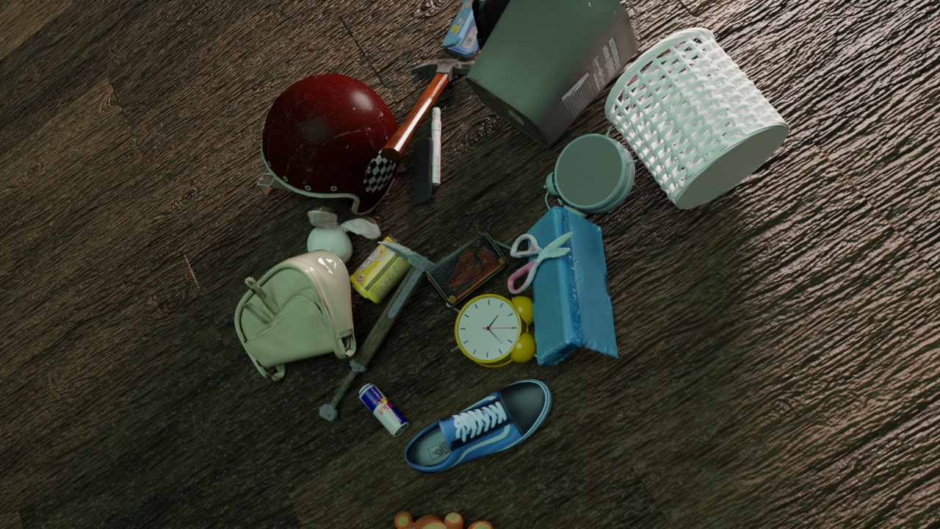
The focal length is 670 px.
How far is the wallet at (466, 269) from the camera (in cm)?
108.9
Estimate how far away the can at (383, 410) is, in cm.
108.7
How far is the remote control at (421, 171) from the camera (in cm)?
118.5
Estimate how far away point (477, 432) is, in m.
0.963
